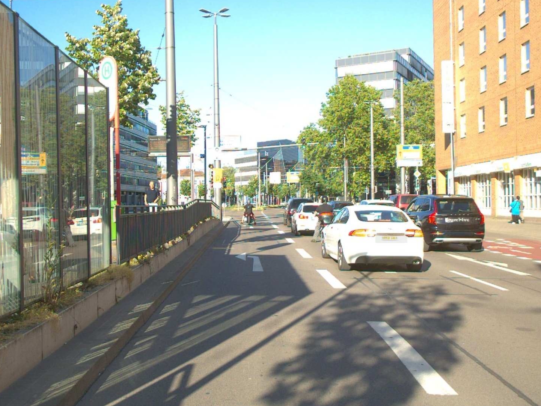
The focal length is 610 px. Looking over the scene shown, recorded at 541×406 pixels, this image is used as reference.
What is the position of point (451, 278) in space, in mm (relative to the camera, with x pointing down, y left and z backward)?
(1495, -3793, -12815)

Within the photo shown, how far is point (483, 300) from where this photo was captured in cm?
986

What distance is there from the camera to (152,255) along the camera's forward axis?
12.2 metres

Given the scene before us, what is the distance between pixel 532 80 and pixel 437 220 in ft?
76.0

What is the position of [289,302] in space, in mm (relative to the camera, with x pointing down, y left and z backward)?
(1459, -285, -9332)

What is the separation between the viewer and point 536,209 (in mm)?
37773

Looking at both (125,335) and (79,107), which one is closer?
(125,335)

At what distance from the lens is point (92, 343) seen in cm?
590

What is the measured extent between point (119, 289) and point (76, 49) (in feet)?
25.7

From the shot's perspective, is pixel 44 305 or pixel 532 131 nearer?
pixel 44 305

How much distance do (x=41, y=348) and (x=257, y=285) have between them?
6.24 m

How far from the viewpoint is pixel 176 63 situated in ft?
60.4

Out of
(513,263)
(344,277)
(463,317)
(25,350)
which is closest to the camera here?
(25,350)

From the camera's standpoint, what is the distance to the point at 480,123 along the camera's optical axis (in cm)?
4607

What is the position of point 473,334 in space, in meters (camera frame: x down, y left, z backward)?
(1.49, -2.42, -7.30)

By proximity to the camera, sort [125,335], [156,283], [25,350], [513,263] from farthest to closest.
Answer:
[513,263], [156,283], [125,335], [25,350]

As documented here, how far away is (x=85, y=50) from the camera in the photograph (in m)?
14.4

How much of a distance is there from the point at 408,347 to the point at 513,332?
5.69 ft

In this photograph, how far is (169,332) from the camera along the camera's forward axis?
7058 millimetres

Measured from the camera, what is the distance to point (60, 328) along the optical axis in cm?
564

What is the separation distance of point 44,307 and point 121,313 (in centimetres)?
172

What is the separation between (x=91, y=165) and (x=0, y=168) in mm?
3029

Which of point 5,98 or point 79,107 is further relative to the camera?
point 79,107
